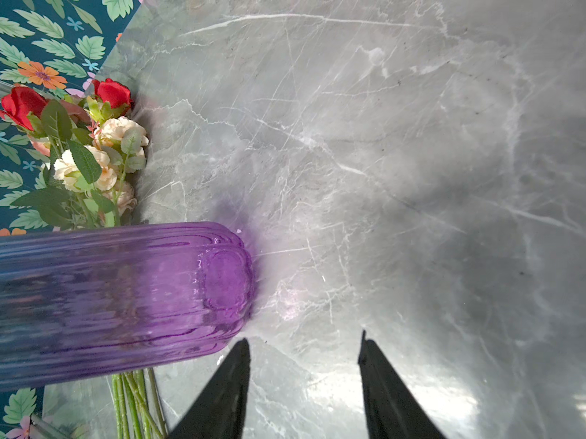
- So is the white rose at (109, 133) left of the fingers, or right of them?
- left
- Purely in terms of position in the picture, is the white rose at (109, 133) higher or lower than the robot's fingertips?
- higher
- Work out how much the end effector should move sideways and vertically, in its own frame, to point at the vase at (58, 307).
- left 145 mm, down 26 mm
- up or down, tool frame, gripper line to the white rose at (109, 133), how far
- up 28 mm
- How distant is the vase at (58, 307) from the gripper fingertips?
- 155 mm
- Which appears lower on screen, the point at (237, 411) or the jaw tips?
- the point at (237, 411)
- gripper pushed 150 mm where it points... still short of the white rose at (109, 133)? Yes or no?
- yes
